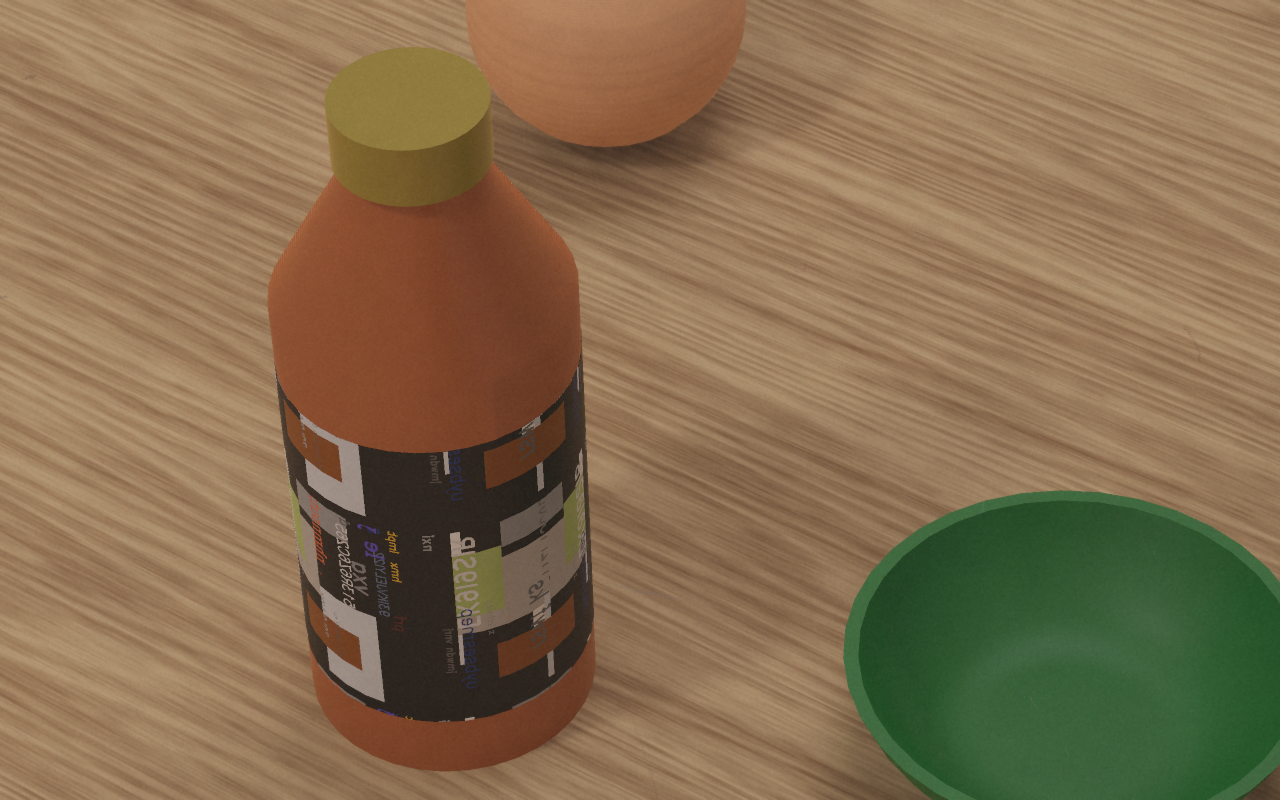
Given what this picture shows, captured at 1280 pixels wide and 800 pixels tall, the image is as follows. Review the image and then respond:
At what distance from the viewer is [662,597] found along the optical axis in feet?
2.573

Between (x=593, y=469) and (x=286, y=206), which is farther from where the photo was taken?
(x=286, y=206)

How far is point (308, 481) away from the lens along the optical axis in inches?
27.94

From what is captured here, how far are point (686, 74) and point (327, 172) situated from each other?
9.3 centimetres

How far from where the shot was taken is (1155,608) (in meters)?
0.764

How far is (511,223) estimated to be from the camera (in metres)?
0.683

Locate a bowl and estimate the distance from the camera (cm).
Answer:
(1070, 654), 76.4 cm

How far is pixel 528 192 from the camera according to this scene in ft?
2.896

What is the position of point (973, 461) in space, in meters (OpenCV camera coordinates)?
(0.073, 0.013, 0.812)

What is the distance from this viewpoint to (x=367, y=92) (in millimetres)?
670

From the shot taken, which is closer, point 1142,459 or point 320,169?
point 1142,459

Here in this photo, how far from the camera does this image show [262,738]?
75.8 cm

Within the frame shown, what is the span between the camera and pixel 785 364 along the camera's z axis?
0.837 metres

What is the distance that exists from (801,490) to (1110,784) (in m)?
0.107

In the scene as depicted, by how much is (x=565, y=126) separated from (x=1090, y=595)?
182 mm

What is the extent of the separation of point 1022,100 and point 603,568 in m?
0.187

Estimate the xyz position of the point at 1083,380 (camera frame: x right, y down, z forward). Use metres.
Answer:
(0.099, -0.004, 0.831)

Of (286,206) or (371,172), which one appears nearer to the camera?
(371,172)
